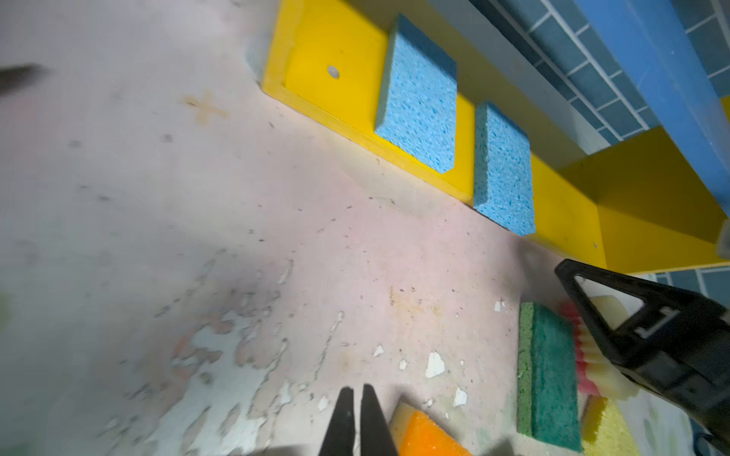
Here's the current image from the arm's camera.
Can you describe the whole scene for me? A worn, pale surface with peeling paint is seen from a tilted angle, with a yellow shelf or tray along the top holding two blue sponge-like blocks. More colourful items, including green, yellow and orange ones, sit towards the lower right. Black gripper parts show at the edges, and there are blue-grey tiles in the background.
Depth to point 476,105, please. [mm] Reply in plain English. The distance from the camera to point 476,105 is 288 mm.
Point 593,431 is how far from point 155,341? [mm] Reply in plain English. distance from point 155,341 to point 593,431 is roughly 416 mm
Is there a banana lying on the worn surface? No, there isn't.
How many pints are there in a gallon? Eight pints.
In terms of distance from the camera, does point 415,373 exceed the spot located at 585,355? nope
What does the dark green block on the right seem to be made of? It looks like it's made of sponge or foam.
